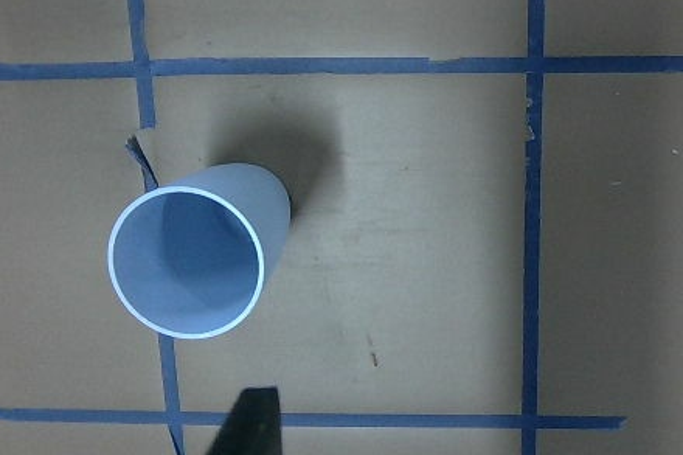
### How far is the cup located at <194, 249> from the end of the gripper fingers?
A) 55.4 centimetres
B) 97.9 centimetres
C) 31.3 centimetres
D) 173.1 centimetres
C

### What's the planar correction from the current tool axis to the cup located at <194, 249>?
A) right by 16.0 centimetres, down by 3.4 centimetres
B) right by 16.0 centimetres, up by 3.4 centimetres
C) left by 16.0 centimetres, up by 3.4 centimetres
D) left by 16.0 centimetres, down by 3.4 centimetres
D

